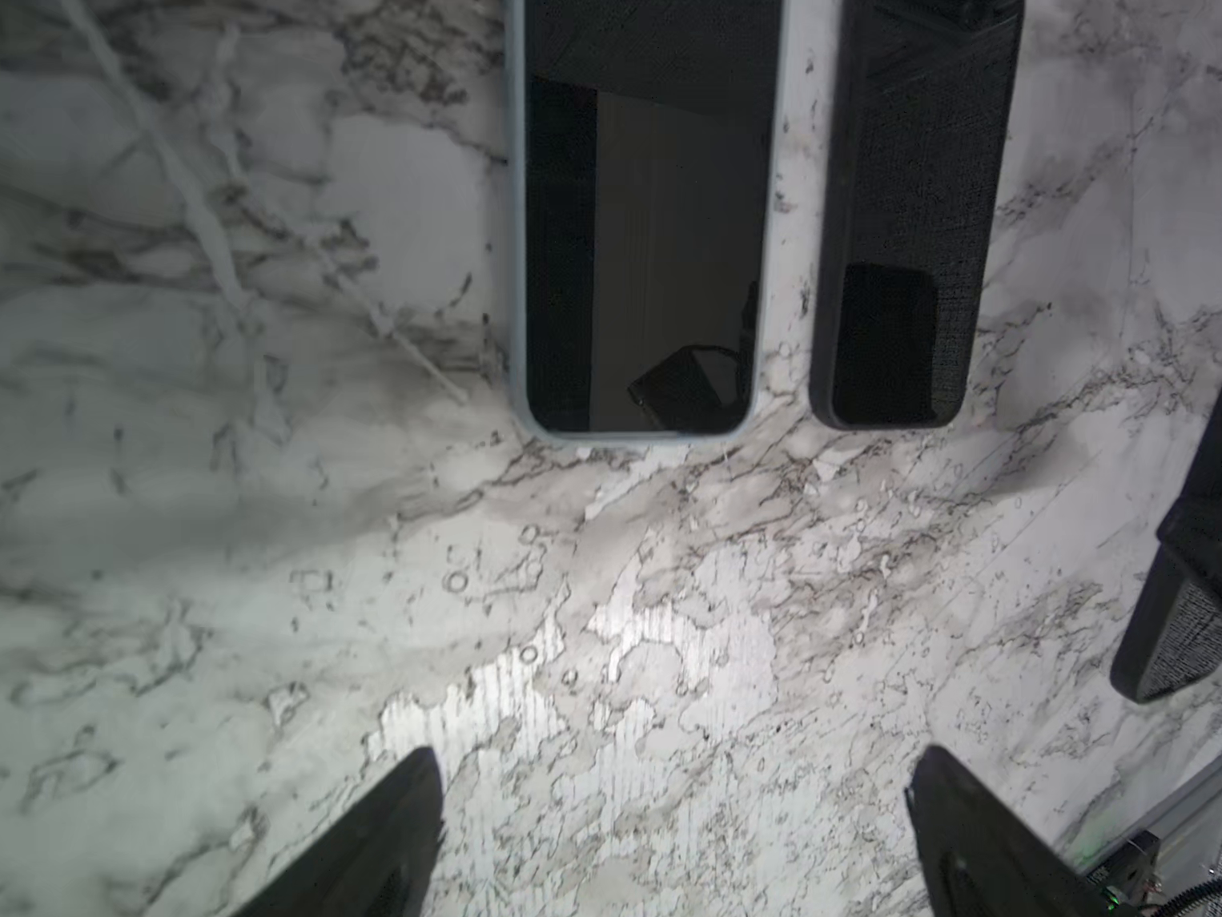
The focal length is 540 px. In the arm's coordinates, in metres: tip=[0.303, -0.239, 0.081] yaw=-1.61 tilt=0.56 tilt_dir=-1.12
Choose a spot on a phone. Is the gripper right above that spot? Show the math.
Phone: pixel (643, 68)
Going straight down, the gripper lands at: (542, 606)
Gap right in the image ≈ 0.028 m
Gap up in the image ≈ 0.133 m
Image right, in the arm's axes = (cos(yaw), sin(yaw)) = (cos(-1.61), sin(-1.61)) = (-0.039, -0.999)
Image up, in the arm's axes = (-sin(yaw), cos(yaw)) = (0.999, -0.039)
Move = gap right × image right + gap up × image up = 0.028 × (-0.039, -0.999) + 0.133 × (0.999, -0.039) = (0.132, -0.033) m
Target = tip + move = (0.303, -0.239) + (0.132, -0.033) = (0.435, -0.272) m
Distance to move = √(0.132² + (-0.033)²) = 0.136 m
Lined up (within 0.02 m)? 0.136 ≥ 0.02, so no
